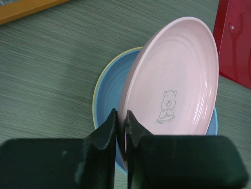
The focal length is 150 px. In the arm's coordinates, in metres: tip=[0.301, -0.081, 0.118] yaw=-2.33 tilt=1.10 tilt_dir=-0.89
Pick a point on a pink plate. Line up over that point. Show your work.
Pink plate: at (176, 83)
Going straight down, the gripper lands at: (107, 119)
Offset right in the picture ≈ 0.077 m
Offset up in the picture ≈ 0.041 m
Picture right, in the arm's axes = (cos(yaw), sin(yaw)) = (cos(-2.33), sin(-2.33)) = (-0.688, -0.725)
Picture up, in the arm's axes = (-sin(yaw), cos(yaw)) = (0.725, -0.688)
Move = offset right × picture right + offset up × picture up = 0.077 × (-0.688, -0.725) + 0.041 × (0.725, -0.688) = (-0.023, -0.084) m
Goal = tip + move = (0.301, -0.081) + (-0.023, -0.084) = (0.278, -0.165) m
Distance to move = √((-0.023)² + (-0.084)²) = 0.087 m
Lined up before the move (within 0.02 m)? 0.087 ≥ 0.02, so no
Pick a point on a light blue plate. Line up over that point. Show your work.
Light blue plate: at (108, 85)
Going straight down, the gripper lands at: (107, 119)
Offset right in the picture ≈ -0.005 m
Offset up in the picture ≈ 0.046 m
Picture right, in the arm's axes = (cos(yaw), sin(yaw)) = (cos(-2.33), sin(-2.33)) = (-0.688, -0.725)
Picture up, in the arm's axes = (-sin(yaw), cos(yaw)) = (0.725, -0.688)
Move = offset right × picture right + offset up × picture up = -0.005 × (-0.688, -0.725) + 0.046 × (0.725, -0.688) = (0.037, -0.028) m
Goal = tip + move = (0.301, -0.081) + (0.037, -0.028) = (0.338, -0.109) m
Distance to move = √(0.037² + (-0.028)²) = 0.046 m
Lined up before the move (within 0.02 m)? 0.046 ≥ 0.02, so no
